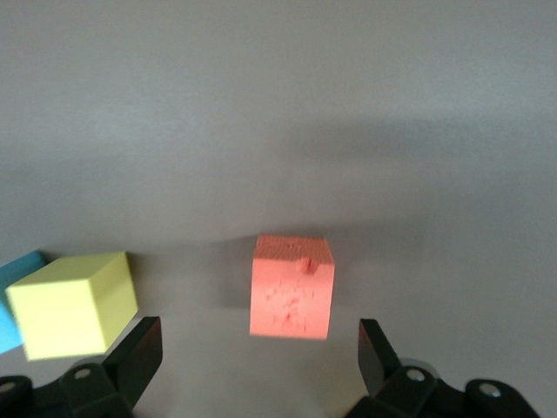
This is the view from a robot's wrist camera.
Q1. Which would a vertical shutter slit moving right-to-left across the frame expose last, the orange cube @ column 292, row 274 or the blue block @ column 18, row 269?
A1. the blue block

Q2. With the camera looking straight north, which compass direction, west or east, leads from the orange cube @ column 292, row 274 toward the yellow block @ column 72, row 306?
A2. west

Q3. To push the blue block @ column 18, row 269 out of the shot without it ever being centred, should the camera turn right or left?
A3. right

